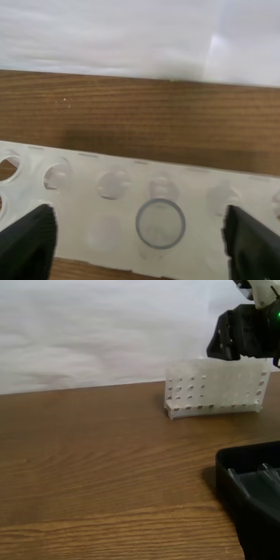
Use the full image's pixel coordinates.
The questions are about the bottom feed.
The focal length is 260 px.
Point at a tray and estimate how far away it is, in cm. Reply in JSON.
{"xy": [233, 464], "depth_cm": 34.7}
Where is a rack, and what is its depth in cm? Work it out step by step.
Pixel: (218, 389)
Endpoints: (165, 390), (267, 382)
Span in the image = sqrt((267 - 165)**2 + (390 - 382)**2) = 102 px
Actual span ~ 18.7 cm
Distance = focal length * actual span / span in the image = 260 * 18.7 / 102 = 47.7 cm
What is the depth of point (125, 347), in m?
0.600
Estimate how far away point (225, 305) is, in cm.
57.5
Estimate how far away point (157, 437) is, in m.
0.443
